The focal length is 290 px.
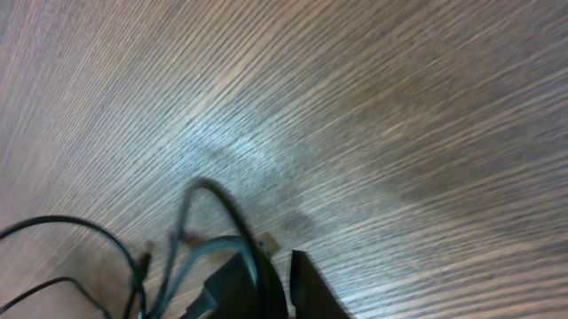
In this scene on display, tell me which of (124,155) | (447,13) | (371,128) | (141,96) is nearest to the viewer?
(447,13)

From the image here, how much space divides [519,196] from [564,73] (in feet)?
0.142

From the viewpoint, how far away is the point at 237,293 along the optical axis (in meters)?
0.064

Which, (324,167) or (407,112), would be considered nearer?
(407,112)

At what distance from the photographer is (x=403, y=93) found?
111 mm

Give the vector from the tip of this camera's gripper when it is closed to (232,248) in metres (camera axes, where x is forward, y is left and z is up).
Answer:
(0.077, 0.029, -0.019)

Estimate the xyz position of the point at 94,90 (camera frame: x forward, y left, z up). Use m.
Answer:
(0.187, 0.122, 0.045)

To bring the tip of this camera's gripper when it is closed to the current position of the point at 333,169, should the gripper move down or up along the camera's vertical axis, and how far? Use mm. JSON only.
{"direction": "up", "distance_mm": 30}

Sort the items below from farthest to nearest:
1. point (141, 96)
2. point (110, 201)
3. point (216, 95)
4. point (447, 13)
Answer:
point (110, 201)
point (141, 96)
point (216, 95)
point (447, 13)

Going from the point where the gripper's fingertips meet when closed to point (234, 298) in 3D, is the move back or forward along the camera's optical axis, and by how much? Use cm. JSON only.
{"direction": "back", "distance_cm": 3.2}

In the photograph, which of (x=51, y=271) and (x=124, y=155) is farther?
(x=51, y=271)

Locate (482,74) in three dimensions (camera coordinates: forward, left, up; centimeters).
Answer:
(9.9, -7.0, 2.9)

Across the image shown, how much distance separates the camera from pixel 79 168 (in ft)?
0.715

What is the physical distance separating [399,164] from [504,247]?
0.050m

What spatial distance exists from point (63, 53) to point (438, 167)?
0.234 metres

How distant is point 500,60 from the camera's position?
0.096 metres

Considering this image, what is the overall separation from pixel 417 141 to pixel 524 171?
37 millimetres

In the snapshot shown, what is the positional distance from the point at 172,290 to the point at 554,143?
22.9 centimetres

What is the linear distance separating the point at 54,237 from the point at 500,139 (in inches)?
13.47

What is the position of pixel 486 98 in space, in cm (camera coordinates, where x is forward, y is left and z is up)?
(10.1, -7.3, 2.1)

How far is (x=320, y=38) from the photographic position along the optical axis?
11.9 centimetres

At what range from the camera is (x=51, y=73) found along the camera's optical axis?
20.2cm

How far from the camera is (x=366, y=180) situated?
127 millimetres

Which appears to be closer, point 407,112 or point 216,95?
point 407,112

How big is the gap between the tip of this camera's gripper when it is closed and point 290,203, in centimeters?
5.3

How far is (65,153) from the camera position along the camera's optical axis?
0.221 m

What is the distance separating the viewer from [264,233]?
0.159m
